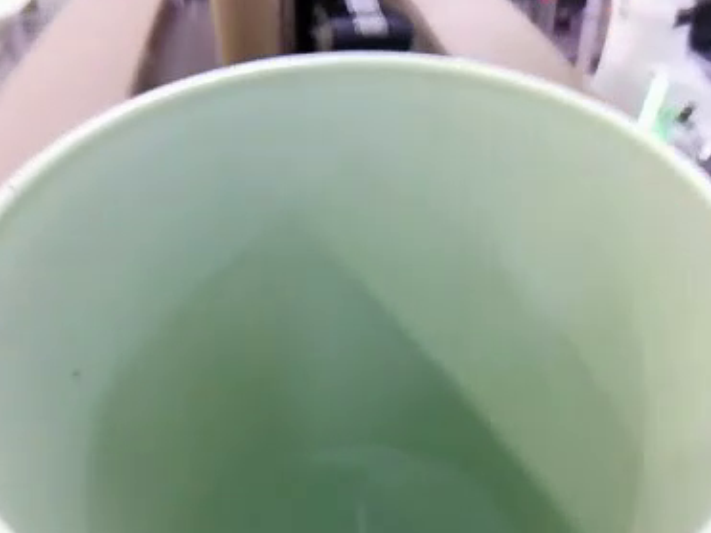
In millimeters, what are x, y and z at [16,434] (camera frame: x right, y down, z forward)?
(-46, 22, 84)

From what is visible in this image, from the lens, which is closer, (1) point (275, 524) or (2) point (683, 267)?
(2) point (683, 267)

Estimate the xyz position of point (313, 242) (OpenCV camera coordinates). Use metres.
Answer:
(-0.008, -0.005, 0.131)

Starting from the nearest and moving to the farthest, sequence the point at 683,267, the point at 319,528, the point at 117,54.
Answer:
the point at 683,267 < the point at 319,528 < the point at 117,54

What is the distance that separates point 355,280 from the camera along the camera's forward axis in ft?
0.446

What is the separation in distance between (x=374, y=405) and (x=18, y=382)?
0.082 m

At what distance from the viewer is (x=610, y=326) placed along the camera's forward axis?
0.109 meters

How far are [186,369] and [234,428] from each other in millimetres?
21

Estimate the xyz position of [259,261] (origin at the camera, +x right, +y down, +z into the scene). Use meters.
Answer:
(-0.018, -0.001, 0.130)

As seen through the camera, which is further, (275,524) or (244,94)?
(275,524)

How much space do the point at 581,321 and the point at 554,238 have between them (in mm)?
15

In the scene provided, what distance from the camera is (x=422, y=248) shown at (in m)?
0.131

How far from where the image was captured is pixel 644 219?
0.099 metres

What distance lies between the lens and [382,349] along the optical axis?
5.65 inches

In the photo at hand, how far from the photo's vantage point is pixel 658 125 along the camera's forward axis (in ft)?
2.929

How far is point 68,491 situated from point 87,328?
0.026m

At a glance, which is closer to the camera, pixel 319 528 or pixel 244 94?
pixel 244 94

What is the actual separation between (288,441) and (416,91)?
0.082m

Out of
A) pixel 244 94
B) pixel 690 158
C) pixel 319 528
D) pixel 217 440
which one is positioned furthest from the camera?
pixel 690 158

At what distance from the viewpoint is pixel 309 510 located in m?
0.163

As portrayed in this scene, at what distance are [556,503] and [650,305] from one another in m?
0.049

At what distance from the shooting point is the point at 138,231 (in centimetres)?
11.1

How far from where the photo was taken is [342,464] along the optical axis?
15.8cm
